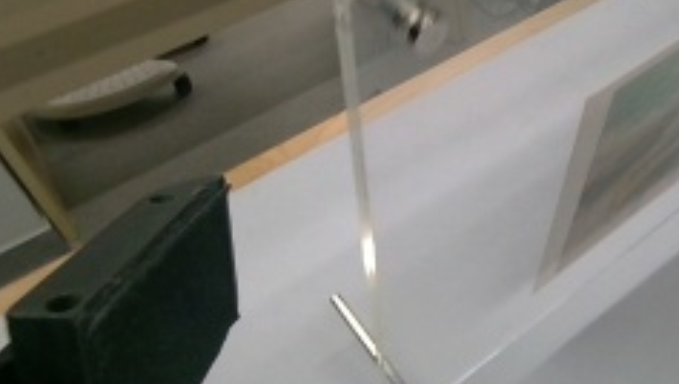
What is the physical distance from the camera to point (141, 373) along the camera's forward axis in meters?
0.075

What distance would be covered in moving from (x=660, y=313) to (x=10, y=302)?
402 millimetres

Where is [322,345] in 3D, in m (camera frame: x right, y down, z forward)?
(-0.008, 0.082, 0.342)

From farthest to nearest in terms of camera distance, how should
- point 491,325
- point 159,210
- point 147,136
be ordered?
point 147,136, point 491,325, point 159,210

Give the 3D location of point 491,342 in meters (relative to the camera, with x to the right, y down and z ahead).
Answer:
(0.076, 0.074, 0.303)

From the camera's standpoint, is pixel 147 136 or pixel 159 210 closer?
pixel 159 210

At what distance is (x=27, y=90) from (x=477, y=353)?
1271 mm

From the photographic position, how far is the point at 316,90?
1.782 meters

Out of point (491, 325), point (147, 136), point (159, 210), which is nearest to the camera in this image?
point (159, 210)

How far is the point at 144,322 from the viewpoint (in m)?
0.075

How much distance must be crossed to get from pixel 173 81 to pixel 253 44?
1.073 ft

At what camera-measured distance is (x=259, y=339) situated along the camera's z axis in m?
0.355

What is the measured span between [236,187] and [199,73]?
1622 millimetres

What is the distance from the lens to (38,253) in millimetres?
1466

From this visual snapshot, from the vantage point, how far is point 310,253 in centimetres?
39.7

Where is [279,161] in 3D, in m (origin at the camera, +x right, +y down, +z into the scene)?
(-0.046, -0.025, 0.510)

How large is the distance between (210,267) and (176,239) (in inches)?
0.41

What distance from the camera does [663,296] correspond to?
0.305 meters

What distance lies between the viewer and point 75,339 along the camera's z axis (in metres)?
0.065

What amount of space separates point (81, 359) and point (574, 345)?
28.0cm

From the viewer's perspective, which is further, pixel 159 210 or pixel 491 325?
pixel 491 325

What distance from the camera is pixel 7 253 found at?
1453 millimetres
